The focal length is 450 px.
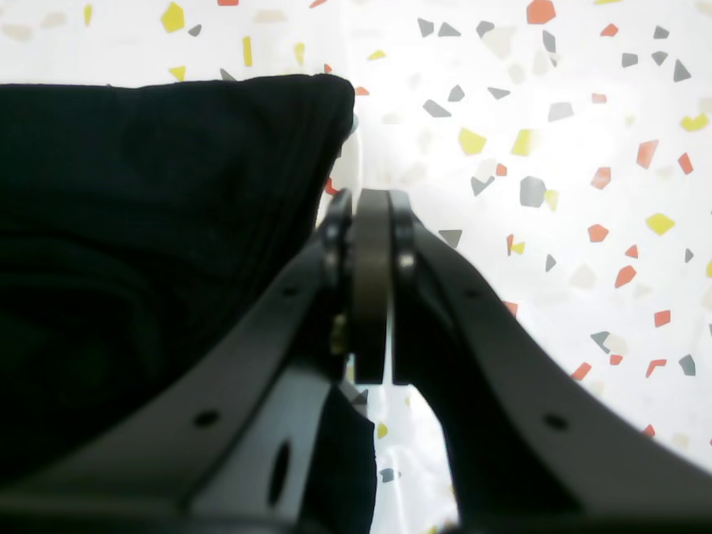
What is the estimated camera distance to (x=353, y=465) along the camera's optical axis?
0.630 ft

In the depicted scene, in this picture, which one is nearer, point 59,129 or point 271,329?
point 271,329

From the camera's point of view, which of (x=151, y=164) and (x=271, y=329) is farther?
(x=151, y=164)

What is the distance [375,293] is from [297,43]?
0.15 meters

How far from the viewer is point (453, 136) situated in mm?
196

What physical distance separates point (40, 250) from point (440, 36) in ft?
0.61

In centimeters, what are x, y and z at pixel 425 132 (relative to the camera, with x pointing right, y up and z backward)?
(3.1, 6.0, -19.6)

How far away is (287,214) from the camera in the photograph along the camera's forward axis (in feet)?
0.58

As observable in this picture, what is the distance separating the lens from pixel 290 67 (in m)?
0.20

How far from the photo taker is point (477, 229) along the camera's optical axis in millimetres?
197

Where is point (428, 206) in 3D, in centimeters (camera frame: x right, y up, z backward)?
(3.3, 2.7, -19.7)

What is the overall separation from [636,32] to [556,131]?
0.06m

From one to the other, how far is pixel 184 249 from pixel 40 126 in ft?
0.23

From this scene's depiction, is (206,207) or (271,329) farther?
(206,207)

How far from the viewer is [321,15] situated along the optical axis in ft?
0.64

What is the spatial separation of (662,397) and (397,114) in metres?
0.18

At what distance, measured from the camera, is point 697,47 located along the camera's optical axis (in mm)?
195

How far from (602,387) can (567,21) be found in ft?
0.55

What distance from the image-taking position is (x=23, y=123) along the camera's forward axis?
174 mm

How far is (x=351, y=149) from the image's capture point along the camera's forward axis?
7.72 inches

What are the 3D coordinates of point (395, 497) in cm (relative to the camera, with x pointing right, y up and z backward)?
(1.8, -10.3, -20.0)
